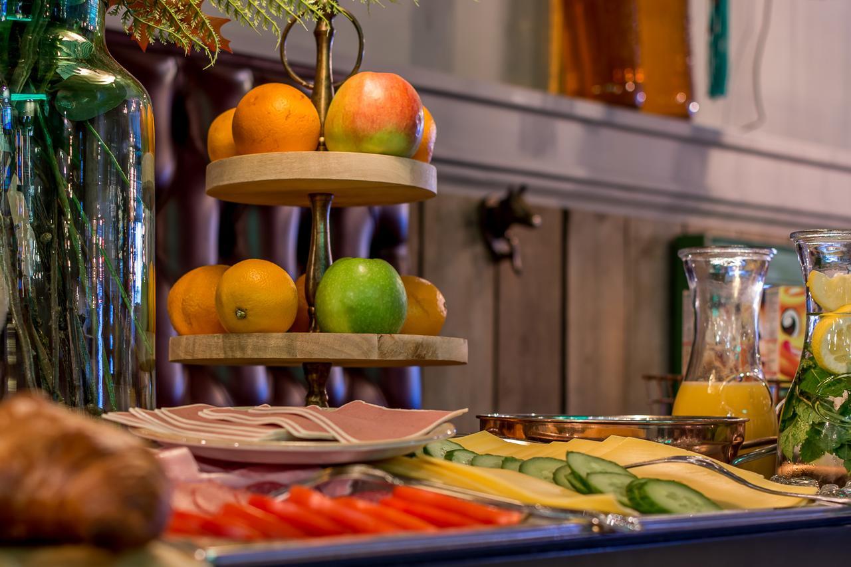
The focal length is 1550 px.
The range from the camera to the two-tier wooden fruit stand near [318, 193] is 1.628 m.
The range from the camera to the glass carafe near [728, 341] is 1.602 m.
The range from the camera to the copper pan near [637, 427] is 1.405 m.
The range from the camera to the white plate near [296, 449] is 1.115 m.
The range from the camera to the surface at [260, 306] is 1.525 m.
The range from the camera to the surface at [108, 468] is 0.901 m.
